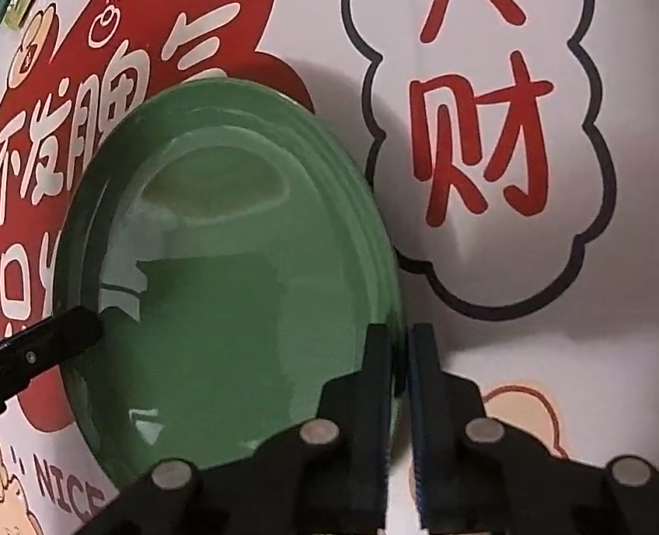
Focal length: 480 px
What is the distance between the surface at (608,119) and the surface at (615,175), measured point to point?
1.7 centimetres

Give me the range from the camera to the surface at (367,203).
12.9 centimetres

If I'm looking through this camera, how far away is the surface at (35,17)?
30.4 centimetres

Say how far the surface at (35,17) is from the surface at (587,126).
41.3 centimetres

